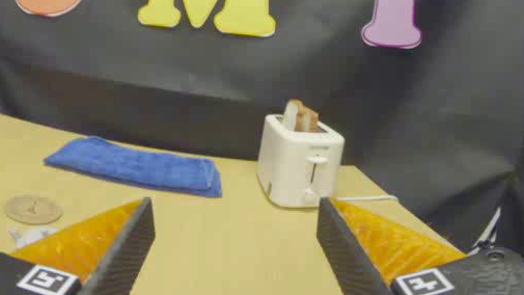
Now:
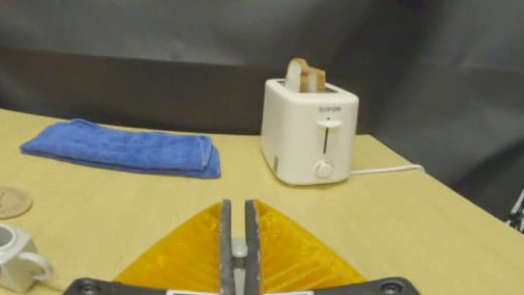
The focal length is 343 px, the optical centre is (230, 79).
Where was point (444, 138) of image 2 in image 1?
[420, 173]
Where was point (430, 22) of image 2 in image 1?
[418, 70]
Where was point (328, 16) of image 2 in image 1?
[325, 60]
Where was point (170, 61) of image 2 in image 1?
[181, 91]
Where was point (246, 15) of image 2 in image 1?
[253, 56]
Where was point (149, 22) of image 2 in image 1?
[165, 55]
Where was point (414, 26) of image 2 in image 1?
[403, 73]
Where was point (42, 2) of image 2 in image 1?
[64, 24]
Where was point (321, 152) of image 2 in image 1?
[308, 182]
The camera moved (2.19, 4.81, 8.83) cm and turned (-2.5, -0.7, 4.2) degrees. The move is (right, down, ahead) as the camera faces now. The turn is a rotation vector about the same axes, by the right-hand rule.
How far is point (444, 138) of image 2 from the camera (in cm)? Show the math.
In image 1: (420, 173)
Lens distortion: too large to triangulate
Estimated depth ≈ 66.5 cm
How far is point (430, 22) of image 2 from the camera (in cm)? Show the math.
In image 1: (418, 70)
Lens distortion: too large to triangulate
Estimated depth ≈ 62.8 cm
